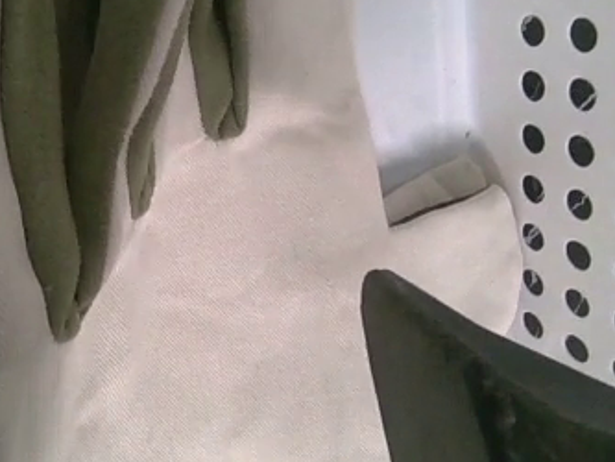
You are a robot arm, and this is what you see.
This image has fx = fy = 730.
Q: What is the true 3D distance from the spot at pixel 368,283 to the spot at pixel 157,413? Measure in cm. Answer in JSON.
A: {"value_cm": 6.5}
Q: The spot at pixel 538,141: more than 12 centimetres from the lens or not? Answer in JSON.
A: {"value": true}
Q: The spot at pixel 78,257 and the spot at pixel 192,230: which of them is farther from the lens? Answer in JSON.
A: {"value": "spot at pixel 192,230"}
